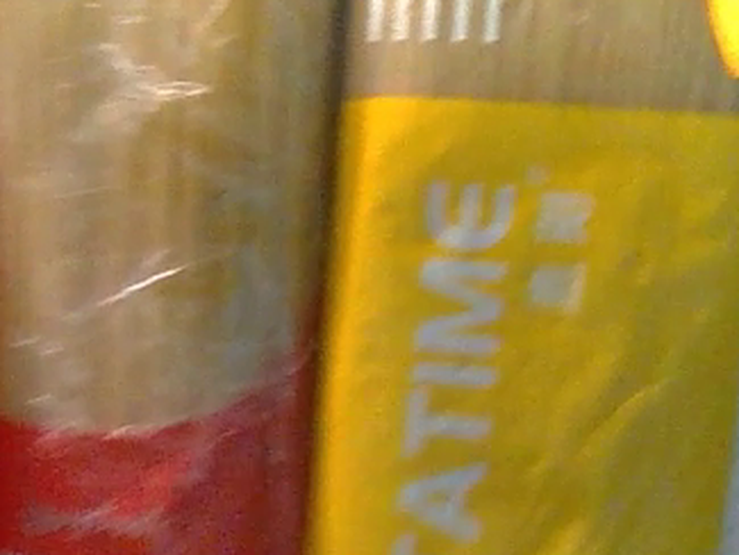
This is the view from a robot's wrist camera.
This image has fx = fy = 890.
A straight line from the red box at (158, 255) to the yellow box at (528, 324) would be 2.9 inches long.
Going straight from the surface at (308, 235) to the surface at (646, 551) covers 3.6 inches.
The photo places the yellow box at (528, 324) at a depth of 6.8 inches.
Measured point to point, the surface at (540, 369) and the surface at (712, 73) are 2.5 inches apart.
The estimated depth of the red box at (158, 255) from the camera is 6.9 inches.
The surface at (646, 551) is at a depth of 6.8 inches.
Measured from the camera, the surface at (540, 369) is 6.8 inches away.
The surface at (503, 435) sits 6.8 inches from the camera.
